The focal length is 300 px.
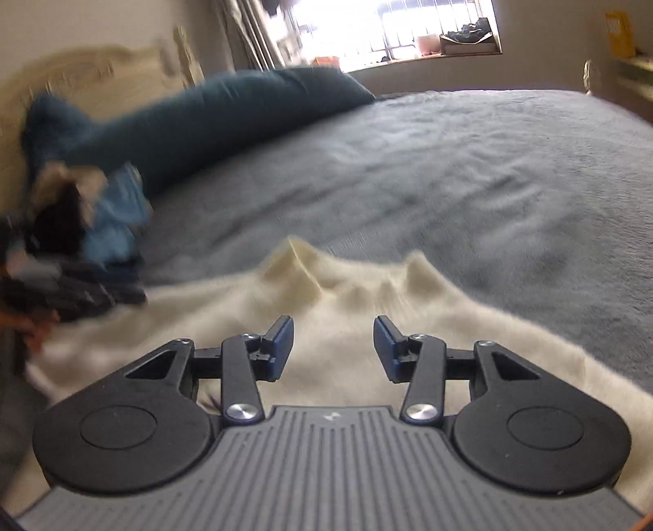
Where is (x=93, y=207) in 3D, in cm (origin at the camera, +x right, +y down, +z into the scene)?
(-48.9, -11.2, 47.3)

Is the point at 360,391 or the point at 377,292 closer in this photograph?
the point at 360,391

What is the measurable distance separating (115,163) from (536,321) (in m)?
0.90

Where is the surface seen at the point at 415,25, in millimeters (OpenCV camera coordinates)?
(600, -1722, 1665)

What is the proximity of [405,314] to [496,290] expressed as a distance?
0.239 ft

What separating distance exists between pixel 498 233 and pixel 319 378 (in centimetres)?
20.8

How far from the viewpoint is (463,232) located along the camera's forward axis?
280 mm

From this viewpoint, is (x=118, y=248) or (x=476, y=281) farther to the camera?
(x=118, y=248)

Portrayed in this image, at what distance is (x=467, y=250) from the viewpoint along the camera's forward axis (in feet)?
0.83

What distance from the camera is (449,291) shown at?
0.719 ft

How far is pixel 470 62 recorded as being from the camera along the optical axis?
1.29 metres

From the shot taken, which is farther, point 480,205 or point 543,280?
point 480,205

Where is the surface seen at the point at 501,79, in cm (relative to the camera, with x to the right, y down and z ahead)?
(91.9, -99.8, 125.8)

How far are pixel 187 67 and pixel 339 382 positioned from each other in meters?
2.04

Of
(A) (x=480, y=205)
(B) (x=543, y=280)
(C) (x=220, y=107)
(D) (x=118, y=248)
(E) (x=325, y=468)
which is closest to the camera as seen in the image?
(E) (x=325, y=468)

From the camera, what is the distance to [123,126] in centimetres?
63.8

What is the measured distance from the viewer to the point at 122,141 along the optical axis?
2.078 ft

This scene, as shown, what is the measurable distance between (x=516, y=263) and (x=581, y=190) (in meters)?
0.17

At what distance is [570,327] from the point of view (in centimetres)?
14.9

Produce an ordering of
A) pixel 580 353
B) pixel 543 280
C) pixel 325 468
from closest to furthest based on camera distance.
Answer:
1. pixel 325 468
2. pixel 580 353
3. pixel 543 280

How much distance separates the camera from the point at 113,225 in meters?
0.48

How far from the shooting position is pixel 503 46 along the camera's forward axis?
44.57 inches

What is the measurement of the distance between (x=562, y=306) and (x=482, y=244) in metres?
0.10
